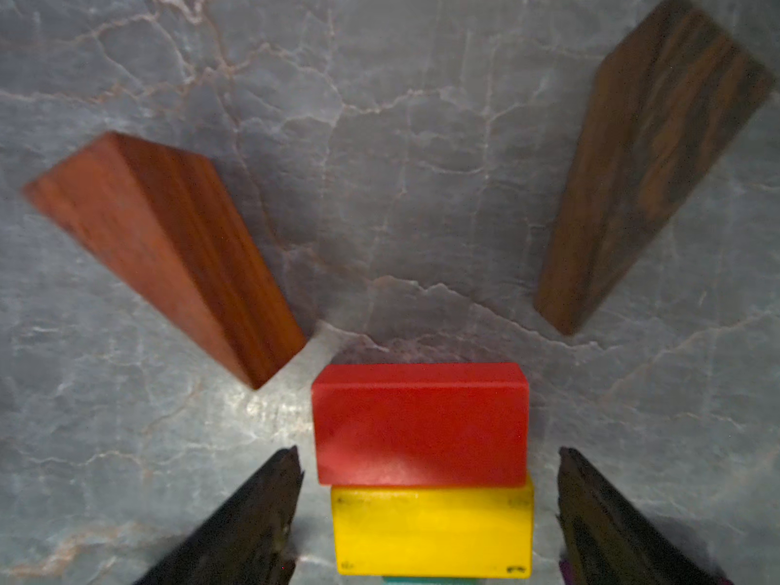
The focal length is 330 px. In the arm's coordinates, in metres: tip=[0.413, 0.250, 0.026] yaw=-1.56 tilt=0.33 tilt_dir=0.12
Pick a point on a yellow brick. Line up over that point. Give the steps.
Yellow brick: pixel (406, 531)
Spot straight below the gripper: (422, 474)
Error right in the picture ~ -0.004 m
Error up in the picture ~ -0.015 m
Picture right, in the arm's axes = (cos(yaw), sin(yaw)) = (cos(-1.56), sin(-1.56)) = (0.011, -1.000)
Picture up, in the arm's axes = (-sin(yaw), cos(yaw)) = (1.000, 0.011)
Move = error right * picture right + error up * picture up = -0.004 * (0.011, -1.000) + (-0.015) * (1.000, 0.011) = (-0.015, 0.004) m
New position = tip + move = (0.413, 0.250) + (-0.015, 0.004) = (0.398, 0.254) m
Length of the move = sqrt((-0.015)**2 + 0.004**2) = 0.016 m
Lined up before moving (within 0.02 m)? 0.016 < 0.02, so yes
